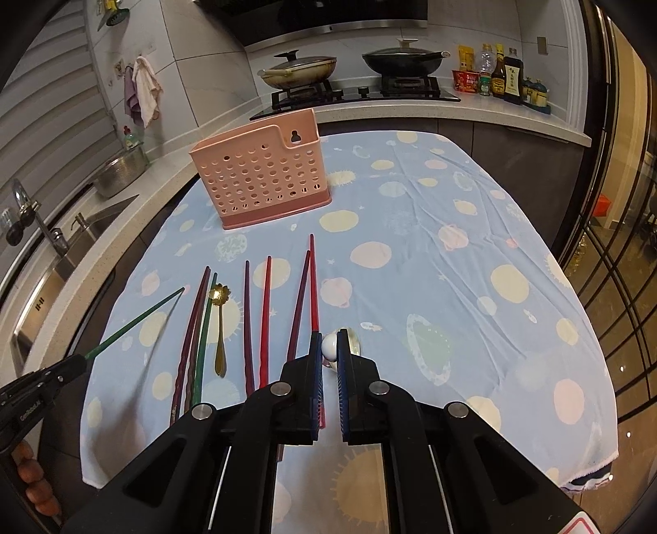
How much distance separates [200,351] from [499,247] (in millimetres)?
381

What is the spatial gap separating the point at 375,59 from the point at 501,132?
521mm

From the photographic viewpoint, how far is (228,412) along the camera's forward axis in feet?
0.23

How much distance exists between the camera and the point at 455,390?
0.588ft

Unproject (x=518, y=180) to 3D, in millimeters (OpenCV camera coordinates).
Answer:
(683, -345, 687)

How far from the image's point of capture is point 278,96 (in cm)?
83.7

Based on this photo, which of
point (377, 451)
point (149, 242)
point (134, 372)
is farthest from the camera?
point (149, 242)

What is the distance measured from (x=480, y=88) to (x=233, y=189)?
3.782ft

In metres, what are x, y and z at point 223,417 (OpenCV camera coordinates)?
(-0.034, 0.045, 0.067)

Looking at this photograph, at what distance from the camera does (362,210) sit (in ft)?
1.18

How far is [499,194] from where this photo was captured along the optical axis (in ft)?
1.14

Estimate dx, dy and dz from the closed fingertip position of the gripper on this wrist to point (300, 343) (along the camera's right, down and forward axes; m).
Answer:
(-0.029, 0.028, 0.108)

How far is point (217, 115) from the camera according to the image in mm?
821

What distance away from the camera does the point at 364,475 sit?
0.482 feet

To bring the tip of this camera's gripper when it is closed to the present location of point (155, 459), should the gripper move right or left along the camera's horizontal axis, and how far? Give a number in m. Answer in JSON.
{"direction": "left", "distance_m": 0.048}

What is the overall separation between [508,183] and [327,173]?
703mm

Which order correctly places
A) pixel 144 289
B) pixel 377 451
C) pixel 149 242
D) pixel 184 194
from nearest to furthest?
pixel 377 451 → pixel 144 289 → pixel 149 242 → pixel 184 194

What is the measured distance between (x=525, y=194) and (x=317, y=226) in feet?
2.86

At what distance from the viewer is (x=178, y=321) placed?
27.9cm

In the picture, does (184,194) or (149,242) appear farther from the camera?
(184,194)

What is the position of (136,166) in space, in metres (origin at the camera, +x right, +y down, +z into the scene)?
(-0.711, -0.403, 0.666)

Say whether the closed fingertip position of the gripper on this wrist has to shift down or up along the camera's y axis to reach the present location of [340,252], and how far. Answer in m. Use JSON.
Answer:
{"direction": "up", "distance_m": 0.065}

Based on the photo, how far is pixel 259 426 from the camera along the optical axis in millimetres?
61

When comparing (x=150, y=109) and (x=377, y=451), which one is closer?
(x=377, y=451)

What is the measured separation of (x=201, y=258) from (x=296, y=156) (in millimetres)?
206

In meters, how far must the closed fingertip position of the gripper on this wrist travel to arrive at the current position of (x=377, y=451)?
0.11

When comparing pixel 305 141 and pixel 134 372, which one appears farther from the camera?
pixel 305 141
